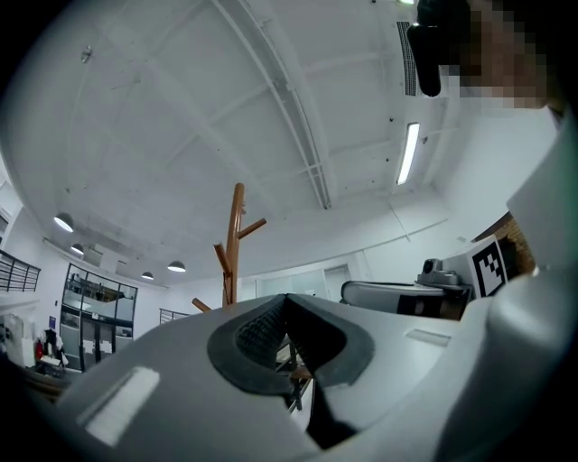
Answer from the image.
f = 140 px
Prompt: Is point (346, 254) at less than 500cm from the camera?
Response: yes

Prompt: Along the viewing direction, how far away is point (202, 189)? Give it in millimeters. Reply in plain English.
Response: The depth of point (202, 189) is 2628mm.

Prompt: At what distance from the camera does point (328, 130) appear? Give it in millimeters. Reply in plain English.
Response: The camera sees point (328, 130) at a depth of 1855mm.

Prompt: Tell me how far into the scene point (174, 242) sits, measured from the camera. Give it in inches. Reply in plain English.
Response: Point (174, 242) sits 151.8in from the camera.

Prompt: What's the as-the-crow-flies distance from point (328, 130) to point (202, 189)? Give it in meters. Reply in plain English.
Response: The vector from point (328, 130) to point (202, 189) has a length of 2.698m.

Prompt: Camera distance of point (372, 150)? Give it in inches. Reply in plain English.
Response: From the viewpoint of this photo, point (372, 150) is 82.7in away.

